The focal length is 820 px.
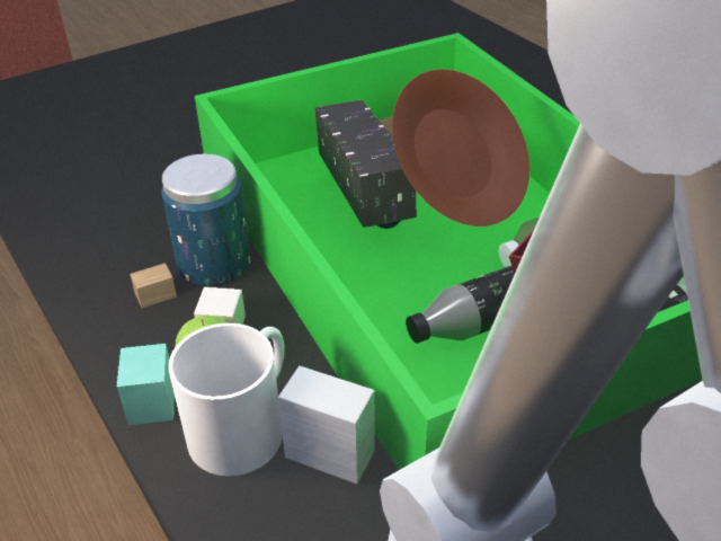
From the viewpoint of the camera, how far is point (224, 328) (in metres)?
0.761

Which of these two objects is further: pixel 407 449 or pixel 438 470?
pixel 407 449

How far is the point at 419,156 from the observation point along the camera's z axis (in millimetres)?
935

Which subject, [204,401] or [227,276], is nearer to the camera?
[204,401]

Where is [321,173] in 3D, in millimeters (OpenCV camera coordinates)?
(-54, -135, 1136)

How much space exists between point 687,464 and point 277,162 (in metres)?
0.881

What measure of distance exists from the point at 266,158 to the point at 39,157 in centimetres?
32.9

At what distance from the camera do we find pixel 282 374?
857mm

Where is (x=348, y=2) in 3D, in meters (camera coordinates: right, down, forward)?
(-0.023, -0.516, 1.588)

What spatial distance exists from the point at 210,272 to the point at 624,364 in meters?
0.464

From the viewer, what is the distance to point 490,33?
1475 millimetres

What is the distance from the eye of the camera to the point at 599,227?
0.337m

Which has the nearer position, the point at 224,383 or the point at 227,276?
the point at 224,383

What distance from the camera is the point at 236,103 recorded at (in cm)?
108.7

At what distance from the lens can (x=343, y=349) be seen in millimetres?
809

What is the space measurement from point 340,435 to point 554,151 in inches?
20.55

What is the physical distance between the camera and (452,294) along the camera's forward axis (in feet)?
2.814

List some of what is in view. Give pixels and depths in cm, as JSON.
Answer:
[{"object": "mug", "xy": [236, 418], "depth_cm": 71.2}, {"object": "box", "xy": [328, 424], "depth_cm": 71.3}, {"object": "block", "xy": [145, 384], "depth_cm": 77.6}]
